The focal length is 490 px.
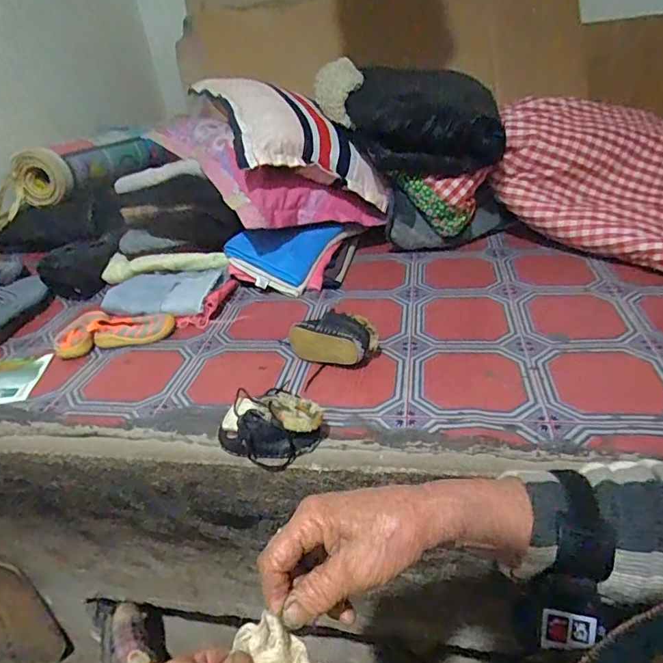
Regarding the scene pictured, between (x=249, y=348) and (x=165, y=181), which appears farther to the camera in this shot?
(x=165, y=181)

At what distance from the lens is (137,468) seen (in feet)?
1.999

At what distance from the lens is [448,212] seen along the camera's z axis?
3.139 feet

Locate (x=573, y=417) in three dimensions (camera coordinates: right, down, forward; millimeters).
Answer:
(283, 101, 568)

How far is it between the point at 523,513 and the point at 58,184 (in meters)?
1.316

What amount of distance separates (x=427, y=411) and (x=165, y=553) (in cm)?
45.9

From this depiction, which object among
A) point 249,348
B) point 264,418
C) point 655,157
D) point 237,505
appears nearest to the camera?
point 264,418

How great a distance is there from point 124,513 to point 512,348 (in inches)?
23.58

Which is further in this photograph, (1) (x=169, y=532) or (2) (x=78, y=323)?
(2) (x=78, y=323)

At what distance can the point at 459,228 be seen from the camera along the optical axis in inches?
39.60

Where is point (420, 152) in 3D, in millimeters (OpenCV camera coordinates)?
(167, -336, 923)

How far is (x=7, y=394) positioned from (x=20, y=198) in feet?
2.420

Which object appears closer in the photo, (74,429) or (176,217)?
(74,429)

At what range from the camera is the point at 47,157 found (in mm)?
1183

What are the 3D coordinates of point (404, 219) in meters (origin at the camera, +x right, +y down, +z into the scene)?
(0.149, -0.226, 0.996)

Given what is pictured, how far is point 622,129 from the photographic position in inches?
38.71

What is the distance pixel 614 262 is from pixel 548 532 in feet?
2.388

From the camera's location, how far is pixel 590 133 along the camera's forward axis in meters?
0.979

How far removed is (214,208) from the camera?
956 millimetres

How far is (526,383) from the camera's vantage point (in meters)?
0.630

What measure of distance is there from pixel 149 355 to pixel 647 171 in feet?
3.357

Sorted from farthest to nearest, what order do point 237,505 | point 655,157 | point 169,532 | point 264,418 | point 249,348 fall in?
point 655,157 > point 249,348 > point 169,532 > point 237,505 > point 264,418

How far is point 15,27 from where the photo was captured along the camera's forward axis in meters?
1.536
